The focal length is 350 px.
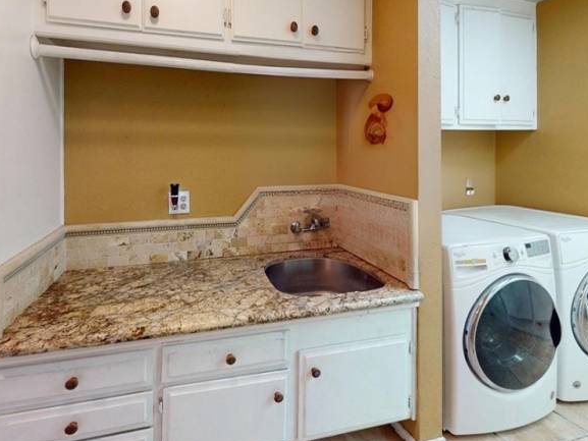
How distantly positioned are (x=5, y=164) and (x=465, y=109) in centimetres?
253

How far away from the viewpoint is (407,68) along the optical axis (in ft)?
5.30

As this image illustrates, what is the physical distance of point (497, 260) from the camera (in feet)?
5.92

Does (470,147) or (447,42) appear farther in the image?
(470,147)

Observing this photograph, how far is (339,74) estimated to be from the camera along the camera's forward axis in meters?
1.80

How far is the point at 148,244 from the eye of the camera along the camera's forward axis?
1836mm

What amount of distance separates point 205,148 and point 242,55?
21.1 inches

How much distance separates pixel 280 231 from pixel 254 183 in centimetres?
33

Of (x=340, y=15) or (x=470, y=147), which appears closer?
(x=340, y=15)

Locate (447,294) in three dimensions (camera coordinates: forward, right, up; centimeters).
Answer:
(173, 69, -34)

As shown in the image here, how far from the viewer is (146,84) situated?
180cm

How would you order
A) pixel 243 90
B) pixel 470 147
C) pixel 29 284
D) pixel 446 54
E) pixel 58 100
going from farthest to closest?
pixel 470 147, pixel 446 54, pixel 243 90, pixel 58 100, pixel 29 284

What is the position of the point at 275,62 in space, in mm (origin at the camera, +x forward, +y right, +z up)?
(1818, -105, 811)

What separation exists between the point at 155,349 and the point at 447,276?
1310 mm

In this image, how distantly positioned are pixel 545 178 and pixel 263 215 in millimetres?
2073

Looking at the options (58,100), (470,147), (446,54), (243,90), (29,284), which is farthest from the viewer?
(470,147)

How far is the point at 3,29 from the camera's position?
1018mm

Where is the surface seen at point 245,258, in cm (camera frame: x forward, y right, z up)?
(202, -29, -22)

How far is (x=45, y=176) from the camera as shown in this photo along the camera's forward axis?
55.9 inches

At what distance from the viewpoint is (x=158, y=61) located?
147 centimetres

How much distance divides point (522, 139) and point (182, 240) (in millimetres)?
2582

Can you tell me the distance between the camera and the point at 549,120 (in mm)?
2701
